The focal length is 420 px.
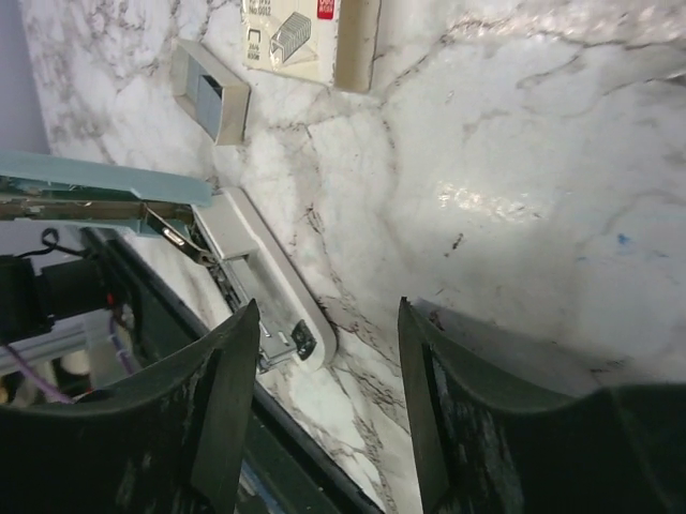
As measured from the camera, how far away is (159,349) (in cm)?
40.7

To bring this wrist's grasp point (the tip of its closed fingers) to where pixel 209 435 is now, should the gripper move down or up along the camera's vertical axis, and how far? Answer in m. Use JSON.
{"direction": "down", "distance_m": 0.020}

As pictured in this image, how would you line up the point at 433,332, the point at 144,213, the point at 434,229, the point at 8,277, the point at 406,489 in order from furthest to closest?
1. the point at 8,277
2. the point at 144,213
3. the point at 406,489
4. the point at 434,229
5. the point at 433,332

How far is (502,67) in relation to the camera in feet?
0.35

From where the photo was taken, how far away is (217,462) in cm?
9.9

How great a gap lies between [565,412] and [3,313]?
1.647 feet

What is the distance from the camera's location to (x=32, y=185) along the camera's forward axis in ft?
0.58

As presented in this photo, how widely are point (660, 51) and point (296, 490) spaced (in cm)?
26.3

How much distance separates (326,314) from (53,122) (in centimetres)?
57.1

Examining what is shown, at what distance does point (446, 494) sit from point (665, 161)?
0.267ft

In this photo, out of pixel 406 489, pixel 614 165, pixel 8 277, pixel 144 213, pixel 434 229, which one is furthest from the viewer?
pixel 8 277

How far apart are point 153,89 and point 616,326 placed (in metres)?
0.29

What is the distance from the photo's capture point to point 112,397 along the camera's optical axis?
2.84 inches

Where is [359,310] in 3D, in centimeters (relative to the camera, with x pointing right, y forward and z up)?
(0.6, 17.2, -2.1)

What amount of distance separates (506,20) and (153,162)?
273 mm

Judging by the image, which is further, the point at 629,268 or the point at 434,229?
the point at 434,229

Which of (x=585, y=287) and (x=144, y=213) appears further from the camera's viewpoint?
(x=144, y=213)

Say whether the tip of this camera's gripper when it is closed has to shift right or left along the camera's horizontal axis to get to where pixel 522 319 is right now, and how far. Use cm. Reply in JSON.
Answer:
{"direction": "right", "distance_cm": 5.6}

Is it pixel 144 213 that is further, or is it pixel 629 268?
pixel 144 213

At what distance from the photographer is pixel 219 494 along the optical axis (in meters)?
0.10

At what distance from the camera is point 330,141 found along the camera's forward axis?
16.1 cm

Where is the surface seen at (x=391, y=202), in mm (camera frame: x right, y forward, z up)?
(16, 145, 19)

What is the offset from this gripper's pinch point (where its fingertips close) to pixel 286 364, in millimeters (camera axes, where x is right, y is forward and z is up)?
(-26, 80, -38)

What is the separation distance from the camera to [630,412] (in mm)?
34

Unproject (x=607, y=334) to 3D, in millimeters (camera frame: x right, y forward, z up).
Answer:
(64, 103, -19)

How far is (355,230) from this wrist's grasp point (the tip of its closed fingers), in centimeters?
3.5

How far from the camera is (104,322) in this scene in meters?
0.60
